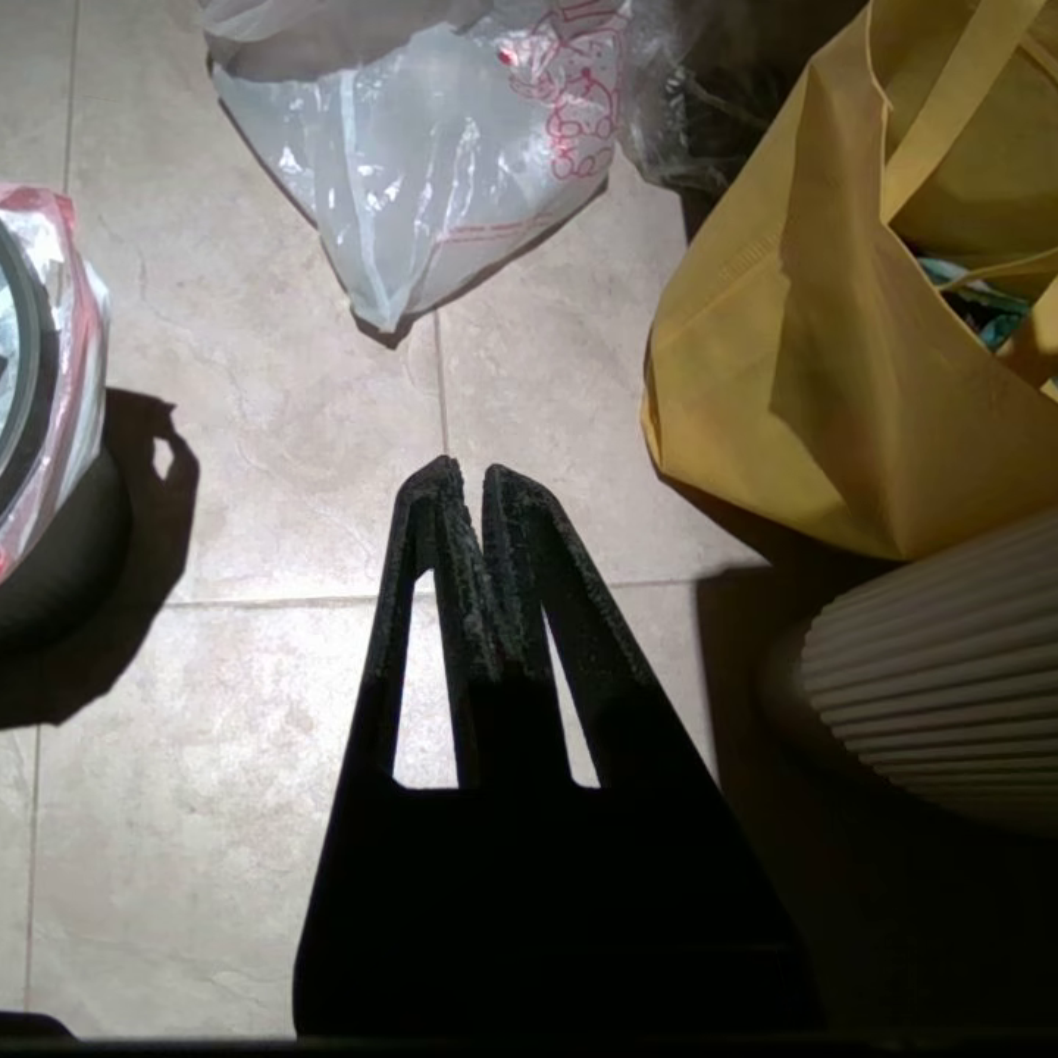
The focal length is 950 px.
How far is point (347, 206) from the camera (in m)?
0.700
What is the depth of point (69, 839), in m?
0.638
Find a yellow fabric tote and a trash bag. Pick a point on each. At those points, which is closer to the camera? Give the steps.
Yellow fabric tote: pixel (977, 141), depth ~ 48.1 cm
Trash bag: pixel (422, 112), depth ~ 68.1 cm
Depths: 48.1 < 68.1
Answer: yellow fabric tote
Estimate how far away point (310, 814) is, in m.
0.649
